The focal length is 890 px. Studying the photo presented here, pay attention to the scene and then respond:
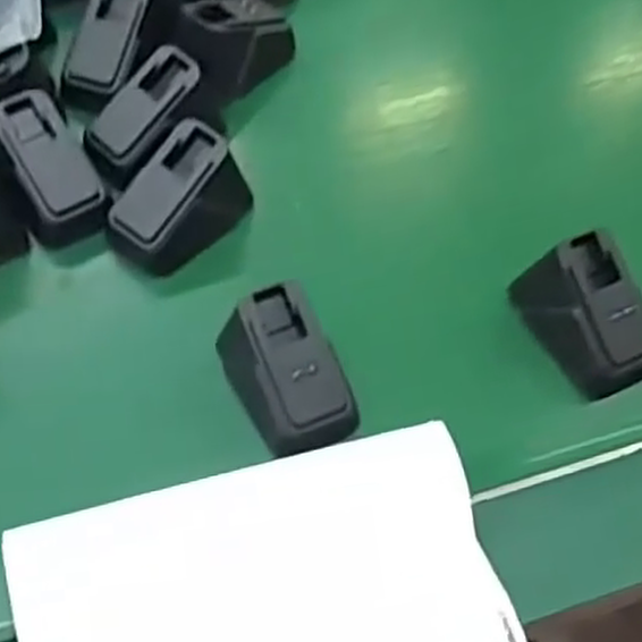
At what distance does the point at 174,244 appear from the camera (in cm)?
41.4

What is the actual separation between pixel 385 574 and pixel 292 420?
0.073 meters

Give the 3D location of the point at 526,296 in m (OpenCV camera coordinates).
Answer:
(0.094, -0.011, 0.414)

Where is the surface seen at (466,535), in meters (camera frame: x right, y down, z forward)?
(0.055, 0.082, 0.336)

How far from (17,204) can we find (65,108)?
79mm

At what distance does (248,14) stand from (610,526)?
322 mm

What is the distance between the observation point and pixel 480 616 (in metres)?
0.333

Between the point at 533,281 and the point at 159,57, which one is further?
the point at 159,57

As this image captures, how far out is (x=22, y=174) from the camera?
416mm

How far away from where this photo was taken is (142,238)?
16.12 inches

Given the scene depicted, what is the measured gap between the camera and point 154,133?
0.438 meters

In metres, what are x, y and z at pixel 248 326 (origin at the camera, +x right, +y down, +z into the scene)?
(-0.030, 0.002, 0.366)

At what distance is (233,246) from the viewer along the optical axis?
443 millimetres

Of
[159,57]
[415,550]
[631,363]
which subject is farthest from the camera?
[159,57]

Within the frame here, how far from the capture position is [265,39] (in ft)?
1.597

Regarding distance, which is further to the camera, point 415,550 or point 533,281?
point 533,281

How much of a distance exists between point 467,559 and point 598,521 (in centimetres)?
12.4

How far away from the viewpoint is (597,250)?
400mm

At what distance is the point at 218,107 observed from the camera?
0.482 metres

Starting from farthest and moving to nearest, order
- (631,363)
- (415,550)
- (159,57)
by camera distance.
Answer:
(159,57) > (631,363) > (415,550)

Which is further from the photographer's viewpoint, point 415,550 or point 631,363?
point 631,363

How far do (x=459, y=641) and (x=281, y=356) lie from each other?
130 millimetres

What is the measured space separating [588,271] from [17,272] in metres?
0.272
